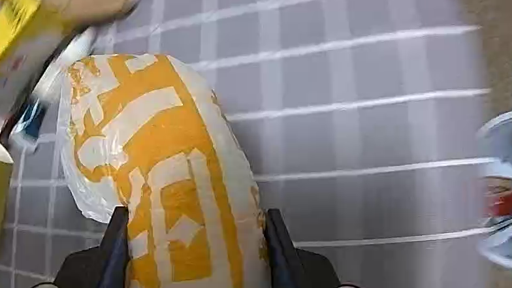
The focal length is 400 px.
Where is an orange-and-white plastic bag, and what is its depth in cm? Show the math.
Location: (147, 136)
Edge pixels: (130, 262), (260, 210)
Apparent span = √((260 − 130)² + (262 − 210)²) = 140 px
Physical span ≈ 3.7 cm
Distance from the camera = focal length × physical span ÷ apparent span = 400 × 3.7 ÷ 140 = 10.6 cm
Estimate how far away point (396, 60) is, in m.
0.185
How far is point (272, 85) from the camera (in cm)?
21.2
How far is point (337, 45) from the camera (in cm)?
20.2
